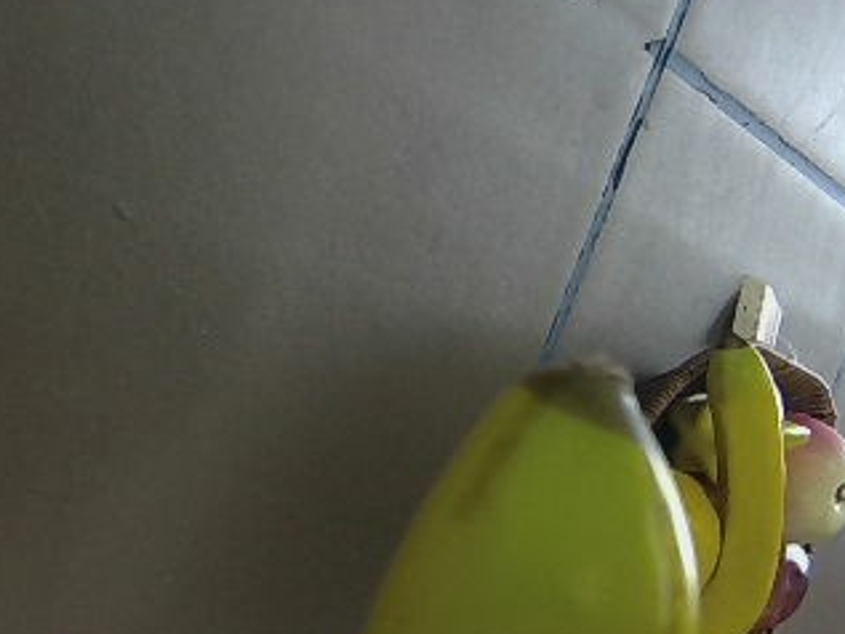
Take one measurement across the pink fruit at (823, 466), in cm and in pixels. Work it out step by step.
True size ≈ 6.8 cm
Opposite edges: (819, 541), (826, 426)
Size in pixels = √((826 - 819)² + (541 - 426)²) = 115 px
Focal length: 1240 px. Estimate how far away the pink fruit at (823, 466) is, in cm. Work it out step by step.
Distance from the camera = focal length × true size / size in pixels = 1240 × 6.8 / 115 = 73.3 cm
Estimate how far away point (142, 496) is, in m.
0.450
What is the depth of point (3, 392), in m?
0.397
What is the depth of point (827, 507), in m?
0.722
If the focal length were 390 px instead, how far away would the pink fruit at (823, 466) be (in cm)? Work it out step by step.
Distance from the camera = focal length × true size / size in pixels = 390 × 6.8 / 115 = 23.1 cm
